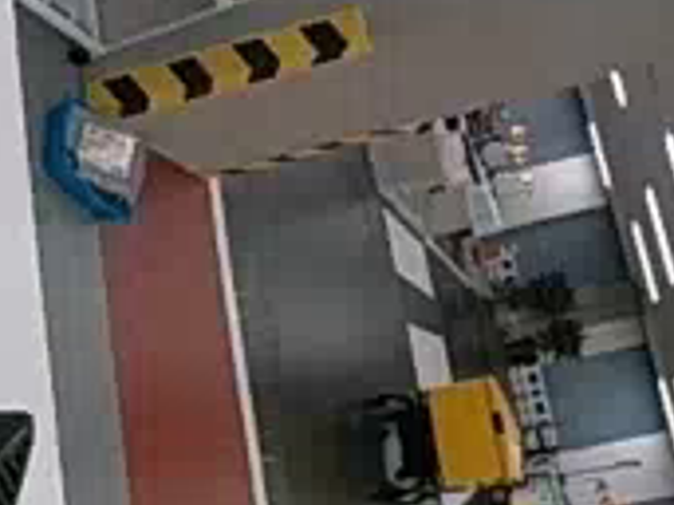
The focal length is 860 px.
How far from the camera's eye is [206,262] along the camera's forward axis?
3097mm

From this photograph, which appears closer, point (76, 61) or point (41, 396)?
point (41, 396)

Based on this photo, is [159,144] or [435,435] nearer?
[159,144]

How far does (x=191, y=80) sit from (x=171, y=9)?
0.204 meters

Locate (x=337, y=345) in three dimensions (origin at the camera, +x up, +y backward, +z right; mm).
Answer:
(-485, -4594, 4)

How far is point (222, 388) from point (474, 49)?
4.685ft

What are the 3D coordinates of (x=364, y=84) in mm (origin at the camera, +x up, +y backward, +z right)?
(495, -2496, 83)

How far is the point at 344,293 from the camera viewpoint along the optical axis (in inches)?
199.46

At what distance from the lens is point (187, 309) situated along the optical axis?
285.6 centimetres

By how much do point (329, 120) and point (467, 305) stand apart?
9003 mm

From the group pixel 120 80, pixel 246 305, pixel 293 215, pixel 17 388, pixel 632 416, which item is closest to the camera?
pixel 17 388

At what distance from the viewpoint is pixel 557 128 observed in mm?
13612

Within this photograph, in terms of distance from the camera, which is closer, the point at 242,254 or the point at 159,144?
the point at 159,144

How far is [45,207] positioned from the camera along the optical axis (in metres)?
2.089

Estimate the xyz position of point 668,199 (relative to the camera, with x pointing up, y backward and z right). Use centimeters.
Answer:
(59.4, -936.4, 369.1)

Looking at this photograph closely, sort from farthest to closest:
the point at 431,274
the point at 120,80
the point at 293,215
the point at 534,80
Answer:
the point at 431,274, the point at 293,215, the point at 534,80, the point at 120,80

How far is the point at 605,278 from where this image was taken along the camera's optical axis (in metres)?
13.574

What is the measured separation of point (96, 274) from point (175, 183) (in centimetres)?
75.6

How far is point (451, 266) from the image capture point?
10.888m

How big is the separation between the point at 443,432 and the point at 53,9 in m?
3.294

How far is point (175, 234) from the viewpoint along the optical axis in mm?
2893

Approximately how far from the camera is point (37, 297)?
0.496 meters

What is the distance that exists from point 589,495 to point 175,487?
11.893 meters
